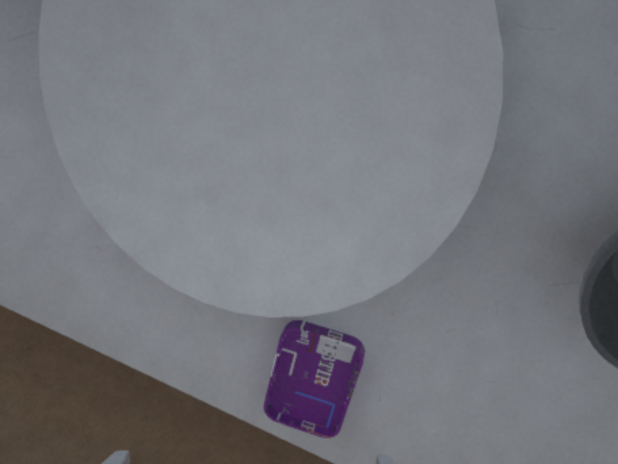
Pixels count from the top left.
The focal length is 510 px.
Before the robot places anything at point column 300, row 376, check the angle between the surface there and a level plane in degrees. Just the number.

0

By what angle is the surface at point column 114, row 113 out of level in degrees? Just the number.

20

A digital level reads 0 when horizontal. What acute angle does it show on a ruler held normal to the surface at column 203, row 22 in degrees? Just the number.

90

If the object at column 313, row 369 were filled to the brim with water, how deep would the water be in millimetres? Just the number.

8

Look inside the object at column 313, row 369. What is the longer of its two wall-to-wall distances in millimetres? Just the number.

79

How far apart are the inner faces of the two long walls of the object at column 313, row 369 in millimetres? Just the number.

53

